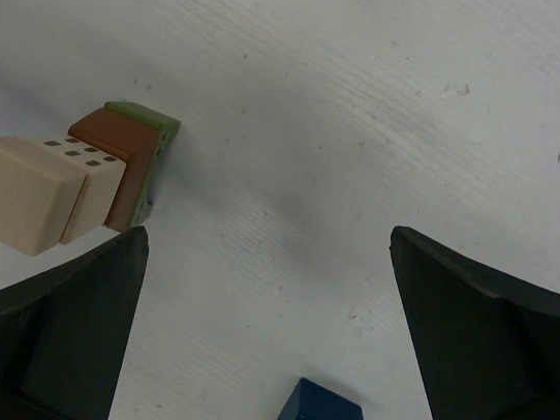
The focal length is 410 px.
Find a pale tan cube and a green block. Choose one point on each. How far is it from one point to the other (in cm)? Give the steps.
Pale tan cube: at (22, 192), depth ≈ 12.8 cm
Green block: at (136, 112), depth ≈ 19.6 cm
Gap in the image plane ≈ 3.9 cm
Depth gap = 19.6 - 12.8 = 6.8 cm
Total distance = √(gap in the image plane² + depth gap²) = √(3.9² + 6.8²) = 7.8 cm
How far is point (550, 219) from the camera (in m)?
0.208
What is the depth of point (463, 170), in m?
0.208
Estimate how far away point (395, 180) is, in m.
0.212
